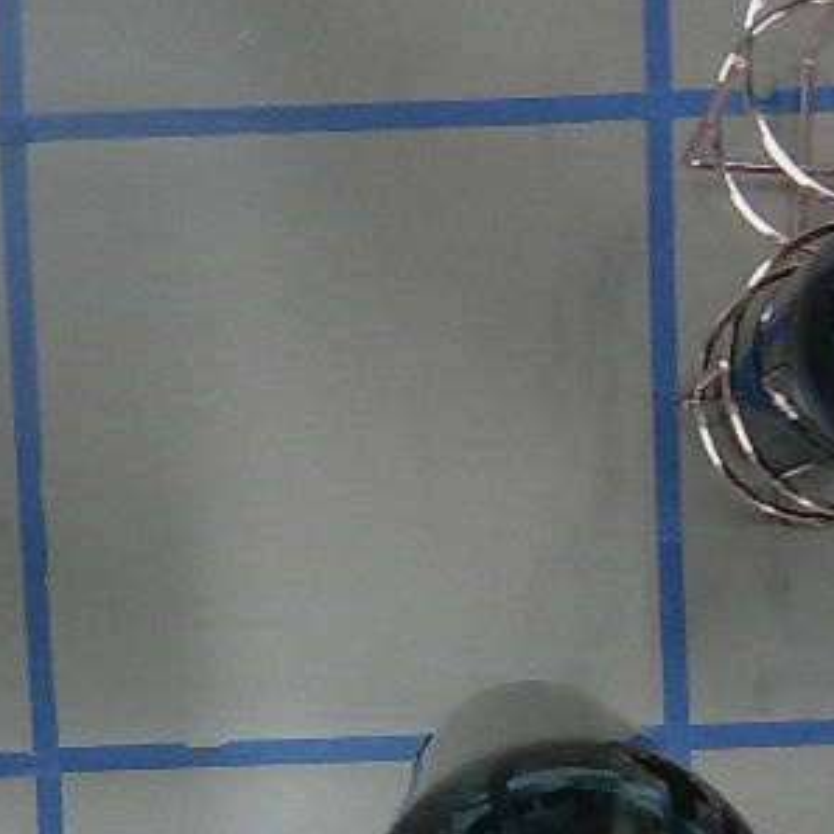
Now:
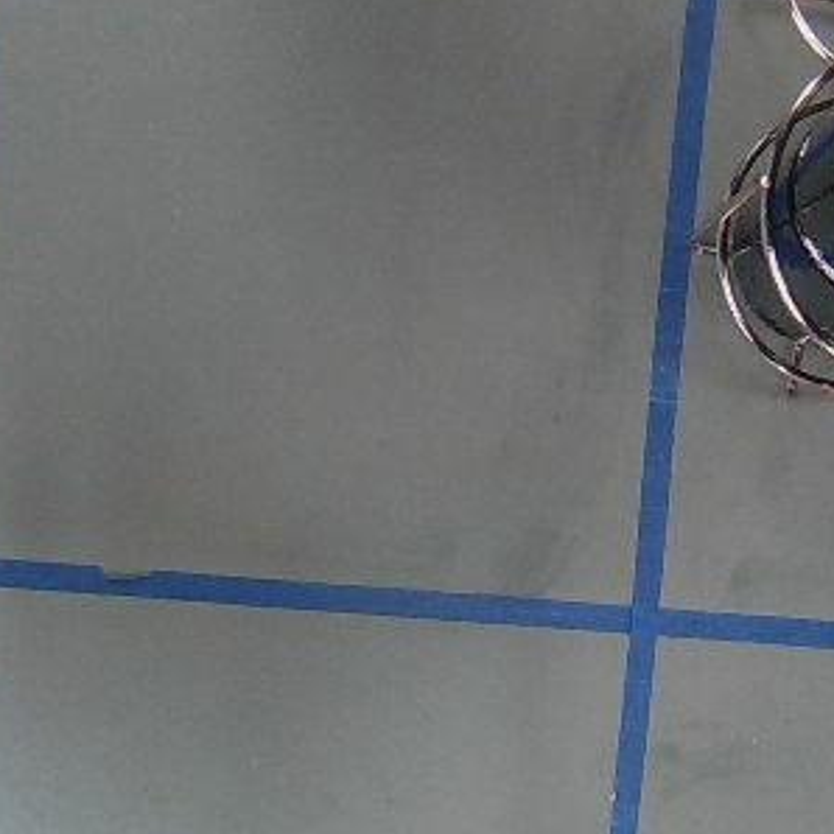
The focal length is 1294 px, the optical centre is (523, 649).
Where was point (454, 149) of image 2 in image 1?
[458, 342]
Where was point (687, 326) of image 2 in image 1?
[682, 470]
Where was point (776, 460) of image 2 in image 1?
[780, 579]
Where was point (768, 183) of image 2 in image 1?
[728, 364]
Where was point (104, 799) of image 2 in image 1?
out of view
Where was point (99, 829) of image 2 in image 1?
out of view
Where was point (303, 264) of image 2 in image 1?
[337, 458]
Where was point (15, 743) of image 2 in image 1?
out of view
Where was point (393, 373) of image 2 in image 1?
[426, 543]
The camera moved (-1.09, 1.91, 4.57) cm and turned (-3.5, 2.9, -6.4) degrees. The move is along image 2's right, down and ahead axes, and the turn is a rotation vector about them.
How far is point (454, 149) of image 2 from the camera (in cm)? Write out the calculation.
Match in image 1: (458, 342)
Lens distortion: small
With the camera's turn undone = (458, 342) rotated by (3.5, -2.9, 6.4) degrees = (430, 247)
Shift in y = 247 - 149 = 98 px
Pixels from centre = 247 - 649 = -402 px
Depth = (focal length · move down - pixels from centre · move ahead) / shift = (1294 · 1.91 - (-402) · 4.57) / 98 = (2471.54 - (-1837.14)) / 98 = 4308.68 / 98 = 44.0 cm
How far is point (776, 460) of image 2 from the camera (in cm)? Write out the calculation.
Match in image 1: (780, 579)
Lens distortion: small
With the camera's turn undone = (780, 579) rotated by (3.5, -2.9, 6.4) degrees = (724, 526)
Shift in y = 526 - 460 = 66 px
Pixels from centre = 526 - 649 = -123 px
Depth = (focal length · move down - pixels from centre · move ahead) / shift = (1294 · 1.91 - (-123) · 4.57) / 66 = (2471.54 - (-562.11)) / 66 = 3033.65 / 66 = 46.0 cm
